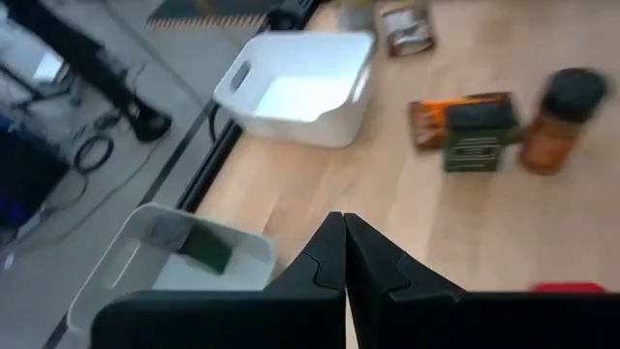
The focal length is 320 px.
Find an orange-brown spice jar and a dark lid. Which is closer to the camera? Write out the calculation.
Orange-brown spice jar: pixel (575, 92), depth ~ 25.0 cm
Dark lid: pixel (485, 115), depth ~ 28.9 cm
Compare the depths: 25.0 < 28.9
Answer: orange-brown spice jar
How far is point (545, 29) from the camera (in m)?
0.428
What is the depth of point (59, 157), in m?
1.993
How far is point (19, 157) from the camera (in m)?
1.813
